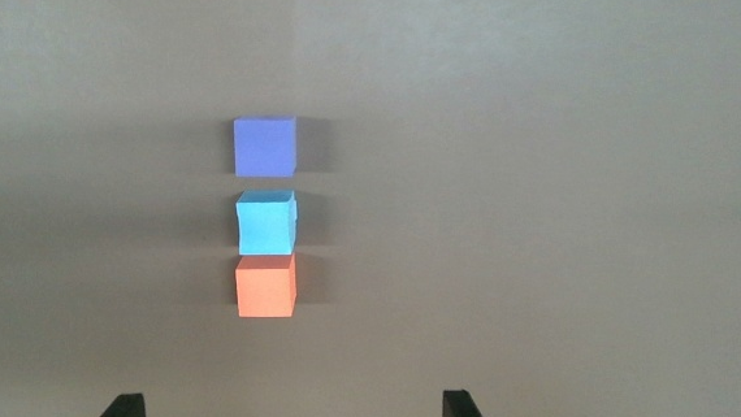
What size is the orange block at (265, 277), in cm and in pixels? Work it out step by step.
Real size ≈ 6.9 cm
Edges: (264, 256), (267, 316)
Apparent size = √((267 - 264)² + (316 - 256)²) = 60 px
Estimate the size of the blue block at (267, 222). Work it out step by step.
Real size ≈ 7.2 cm
Edges: (266, 191), (268, 253)
Apparent size = √((268 - 266)² + (253 - 191)²) = 62 px
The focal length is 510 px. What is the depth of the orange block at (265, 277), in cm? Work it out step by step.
Depth = focal length · real size / apparent size = 510 · 6.9 / 60 = 58.6 cm
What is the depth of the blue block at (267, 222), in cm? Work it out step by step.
Depth = focal length · real size / apparent size = 510 · 7.2 / 62 = 59.2 cm
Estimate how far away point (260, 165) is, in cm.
53.5
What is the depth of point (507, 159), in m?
0.58
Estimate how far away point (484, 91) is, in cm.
55.7
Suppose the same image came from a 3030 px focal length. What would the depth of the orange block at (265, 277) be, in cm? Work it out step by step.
Depth = focal length · real size / apparent size = 3030 · 6.9 / 60 = 348.4 cm
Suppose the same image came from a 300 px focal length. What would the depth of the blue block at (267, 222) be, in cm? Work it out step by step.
Depth = focal length · real size / apparent size = 300 · 7.2 / 62 = 34.8 cm
